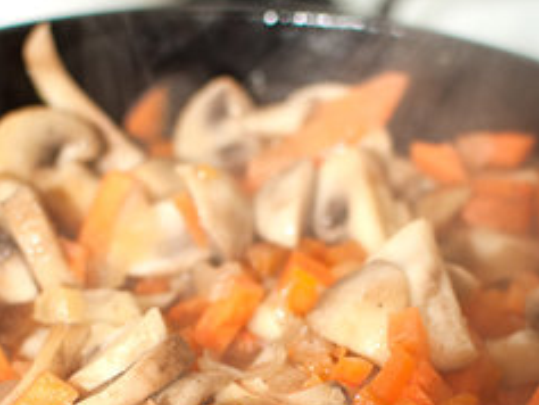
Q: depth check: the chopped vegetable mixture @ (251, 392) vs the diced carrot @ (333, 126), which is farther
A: the diced carrot
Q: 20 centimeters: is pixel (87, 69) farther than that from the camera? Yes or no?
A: yes
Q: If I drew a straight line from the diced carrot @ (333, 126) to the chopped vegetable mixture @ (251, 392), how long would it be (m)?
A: 0.114 meters
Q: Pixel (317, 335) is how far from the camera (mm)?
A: 387 millimeters
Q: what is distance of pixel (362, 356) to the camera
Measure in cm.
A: 38.2 centimeters
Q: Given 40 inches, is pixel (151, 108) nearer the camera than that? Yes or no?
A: yes
